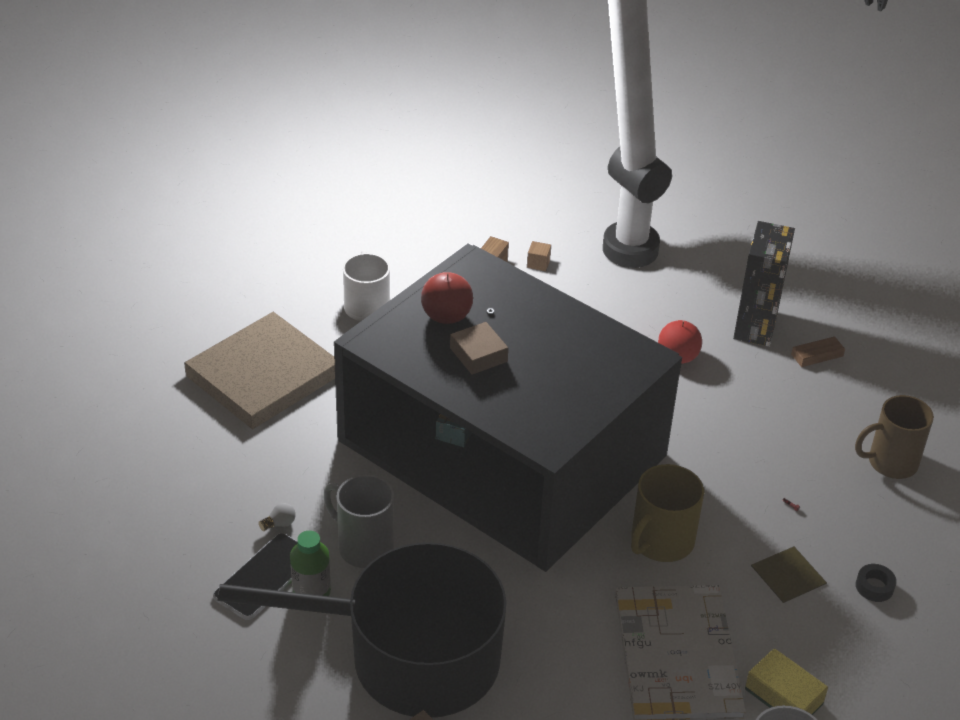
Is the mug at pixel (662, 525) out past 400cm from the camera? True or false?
false

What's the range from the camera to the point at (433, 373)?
227cm

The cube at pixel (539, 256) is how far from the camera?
274cm

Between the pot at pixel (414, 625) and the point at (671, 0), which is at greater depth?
the point at (671, 0)

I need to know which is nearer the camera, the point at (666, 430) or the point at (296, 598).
the point at (296, 598)

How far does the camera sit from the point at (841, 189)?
296cm

